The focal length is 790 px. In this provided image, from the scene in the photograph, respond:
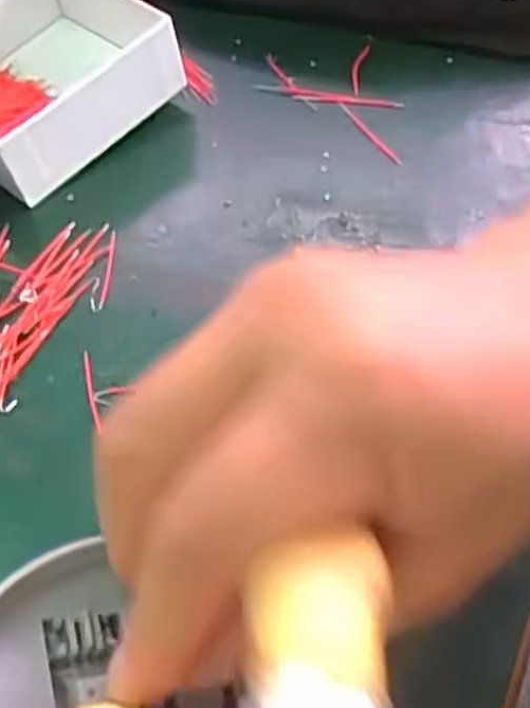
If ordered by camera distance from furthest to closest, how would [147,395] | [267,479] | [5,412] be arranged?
[5,412] > [147,395] > [267,479]

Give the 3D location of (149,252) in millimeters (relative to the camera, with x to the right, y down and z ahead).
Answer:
(-56, -48, 384)

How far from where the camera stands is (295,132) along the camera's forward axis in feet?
1.391

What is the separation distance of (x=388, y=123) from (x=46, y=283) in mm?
196

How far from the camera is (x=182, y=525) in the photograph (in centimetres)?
14.1

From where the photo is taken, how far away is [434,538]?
0.153 metres

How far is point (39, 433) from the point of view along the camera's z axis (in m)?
0.316

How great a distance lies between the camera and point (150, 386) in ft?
0.542

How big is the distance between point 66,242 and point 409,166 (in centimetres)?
17.3

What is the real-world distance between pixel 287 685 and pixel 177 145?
35.1 centimetres

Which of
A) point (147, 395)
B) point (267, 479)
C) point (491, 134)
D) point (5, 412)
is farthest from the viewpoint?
point (491, 134)

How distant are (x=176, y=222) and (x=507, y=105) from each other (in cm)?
18.4

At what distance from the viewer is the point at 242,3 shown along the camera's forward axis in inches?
19.01

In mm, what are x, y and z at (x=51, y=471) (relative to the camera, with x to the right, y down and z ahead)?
(-83, 46, 304)

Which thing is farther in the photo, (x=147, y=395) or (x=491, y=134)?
(x=491, y=134)

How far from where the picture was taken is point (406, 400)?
0.135 meters

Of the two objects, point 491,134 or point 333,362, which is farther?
point 491,134

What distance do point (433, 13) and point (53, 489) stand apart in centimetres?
33.2

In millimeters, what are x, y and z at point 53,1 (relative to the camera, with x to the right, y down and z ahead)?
(-123, -204, 472)

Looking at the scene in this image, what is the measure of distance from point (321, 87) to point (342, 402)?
34.4 centimetres

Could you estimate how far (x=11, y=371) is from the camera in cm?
33.7

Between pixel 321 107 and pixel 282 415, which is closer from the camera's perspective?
pixel 282 415

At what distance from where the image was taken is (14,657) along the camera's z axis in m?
0.171
